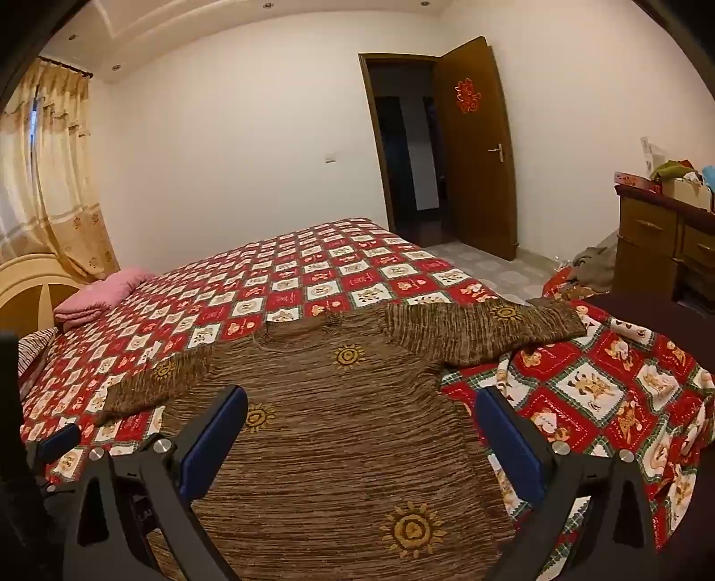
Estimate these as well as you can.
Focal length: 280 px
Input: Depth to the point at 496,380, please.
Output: In this image, the depth of the point at 496,380 is roughly 30 centimetres.
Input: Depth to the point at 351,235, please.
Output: In this image, the depth of the point at 351,235 is roughly 106 centimetres.
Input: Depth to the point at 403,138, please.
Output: In this image, the depth of the point at 403,138 is roughly 363 centimetres.
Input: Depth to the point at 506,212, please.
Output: In this image, the depth of the point at 506,212 is roughly 203 centimetres.
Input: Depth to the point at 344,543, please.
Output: In this image, the depth of the point at 344,543 is roughly 17 centimetres.
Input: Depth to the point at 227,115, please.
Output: In this image, the depth of the point at 227,115 is roughly 169 centimetres.
